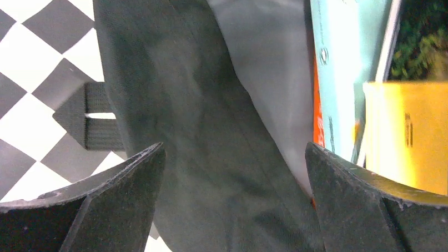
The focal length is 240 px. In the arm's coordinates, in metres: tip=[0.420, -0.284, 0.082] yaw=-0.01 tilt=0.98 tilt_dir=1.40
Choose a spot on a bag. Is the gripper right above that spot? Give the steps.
Bag: pixel (211, 152)
Going straight down, the gripper lands at: (220, 146)
Gap right in the image ≈ -0.008 m
Gap up in the image ≈ -0.004 m
Image right, in the arm's axes = (cos(yaw), sin(yaw)) = (cos(-0.01), sin(-0.01)) = (1.000, -0.010)
Image up, in the arm's axes = (-sin(yaw), cos(yaw)) = (0.010, 1.000)
Move = gap right × image right + gap up × image up = -0.008 × (1.000, -0.010) + (-0.004) × (0.010, 1.000) = (-0.008, -0.004) m
Goal = tip + move = (0.420, -0.284) + (-0.008, -0.004) = (0.412, -0.288) m
Distance to move = √((-0.008)² + (-0.004)²) = 0.009 m
Lined up (within 0.02 m)? 0.009 < 0.02, so yes
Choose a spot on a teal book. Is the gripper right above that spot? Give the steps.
Teal book: pixel (344, 58)
Going straight down, the gripper lands at: (220, 146)
Gap right in the image ≈ 0.075 m
Gap up in the image ≈ 0.062 m
Image right, in the arm's axes = (cos(yaw), sin(yaw)) = (cos(-0.01), sin(-0.01)) = (1.000, -0.010)
Image up, in the arm's axes = (-sin(yaw), cos(yaw)) = (0.010, 1.000)
Move = gap right × image right + gap up × image up = 0.075 × (1.000, -0.010) + 0.062 × (0.010, 1.000) = (0.076, 0.061) m
Goal = tip + move = (0.420, -0.284) + (0.076, 0.061) = (0.496, -0.223) m
Distance to move = √(0.076² + 0.061²) = 0.097 m
Lined up (within 0.02 m)? 0.097 ≥ 0.02, so no
